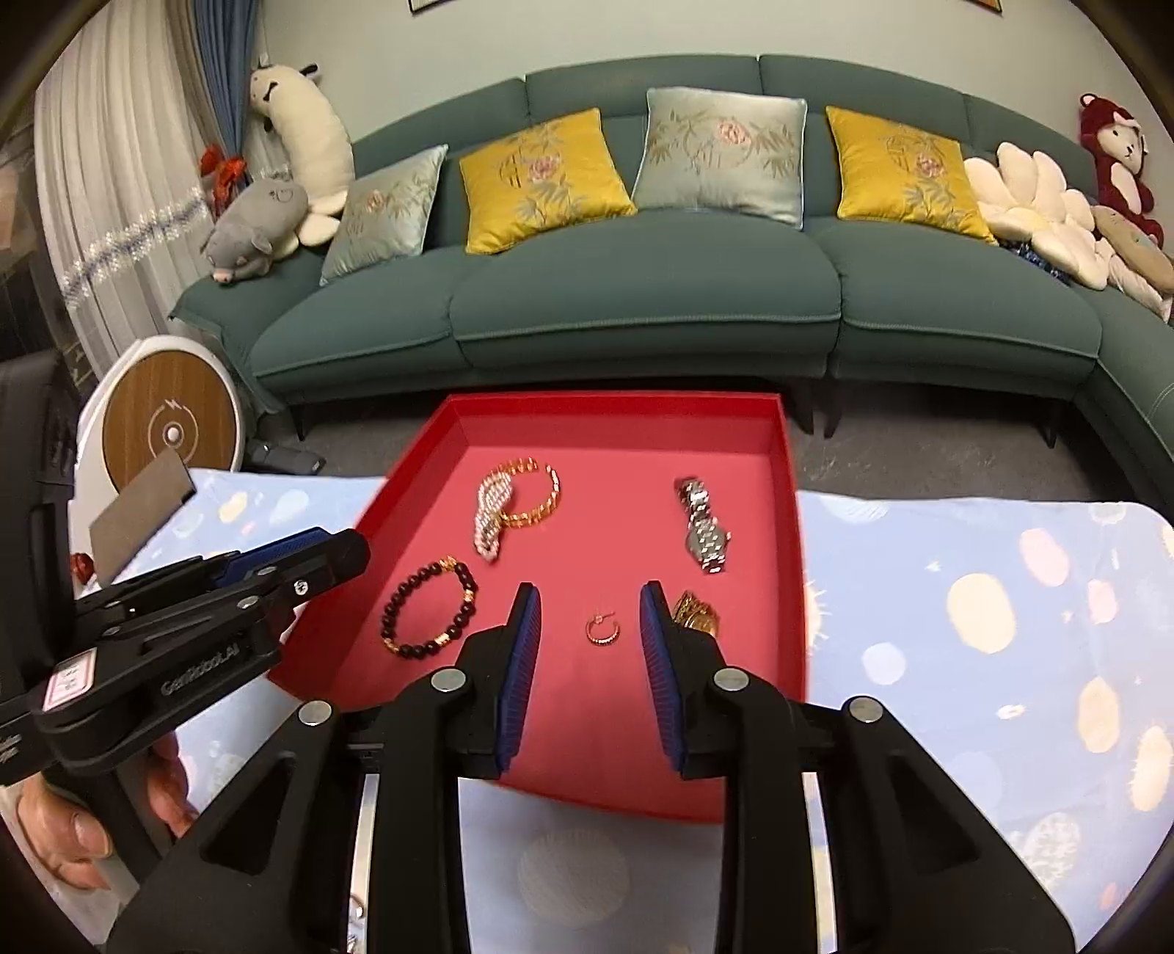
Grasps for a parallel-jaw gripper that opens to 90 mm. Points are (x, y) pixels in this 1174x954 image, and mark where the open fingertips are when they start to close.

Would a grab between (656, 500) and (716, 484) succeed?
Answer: Yes

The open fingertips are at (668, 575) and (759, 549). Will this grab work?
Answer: No

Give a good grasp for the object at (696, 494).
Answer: [[656, 523], [743, 506]]

